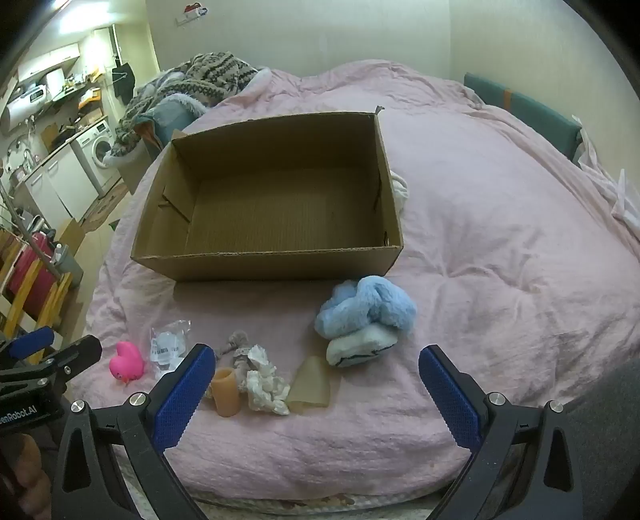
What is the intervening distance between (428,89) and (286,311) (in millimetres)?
1333

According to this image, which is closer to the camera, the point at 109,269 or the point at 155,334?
the point at 155,334

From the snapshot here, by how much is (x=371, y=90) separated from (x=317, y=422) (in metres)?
1.398

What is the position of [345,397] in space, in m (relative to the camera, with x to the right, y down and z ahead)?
(0.022, 0.098, 0.185)

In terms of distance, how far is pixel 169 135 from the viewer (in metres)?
0.504

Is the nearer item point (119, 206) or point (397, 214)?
point (397, 214)

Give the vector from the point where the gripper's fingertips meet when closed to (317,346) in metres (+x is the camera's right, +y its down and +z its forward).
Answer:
(-0.002, 0.029, 0.100)

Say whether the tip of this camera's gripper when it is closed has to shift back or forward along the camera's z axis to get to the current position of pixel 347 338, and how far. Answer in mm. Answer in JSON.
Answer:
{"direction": "forward", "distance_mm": 57}

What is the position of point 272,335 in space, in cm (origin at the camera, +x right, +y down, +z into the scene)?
(-4.6, 5.9, 24.2)

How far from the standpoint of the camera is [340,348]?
0.187 m

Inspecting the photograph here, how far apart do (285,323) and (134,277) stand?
0.261 meters

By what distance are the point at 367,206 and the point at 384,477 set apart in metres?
0.313

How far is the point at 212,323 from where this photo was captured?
25.6cm

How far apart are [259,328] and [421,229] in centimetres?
25.4

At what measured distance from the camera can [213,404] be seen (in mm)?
188

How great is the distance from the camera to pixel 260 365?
0.185m

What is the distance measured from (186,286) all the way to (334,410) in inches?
9.19

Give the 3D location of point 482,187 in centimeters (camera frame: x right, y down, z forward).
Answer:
(31.5, -17.3, 37.3)

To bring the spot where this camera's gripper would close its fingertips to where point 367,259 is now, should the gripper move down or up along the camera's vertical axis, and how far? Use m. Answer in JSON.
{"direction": "up", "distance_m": 0.053}

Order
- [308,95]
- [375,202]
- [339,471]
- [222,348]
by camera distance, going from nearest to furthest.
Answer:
[339,471] → [222,348] → [375,202] → [308,95]

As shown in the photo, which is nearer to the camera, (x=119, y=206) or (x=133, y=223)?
(x=133, y=223)

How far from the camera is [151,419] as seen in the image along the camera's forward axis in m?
0.053

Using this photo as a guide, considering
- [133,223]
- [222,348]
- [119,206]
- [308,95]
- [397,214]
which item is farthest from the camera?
[119,206]

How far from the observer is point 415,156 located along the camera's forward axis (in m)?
0.457

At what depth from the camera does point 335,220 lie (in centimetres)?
31.8

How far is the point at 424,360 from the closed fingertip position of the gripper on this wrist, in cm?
5.6

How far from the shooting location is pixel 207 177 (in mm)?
351
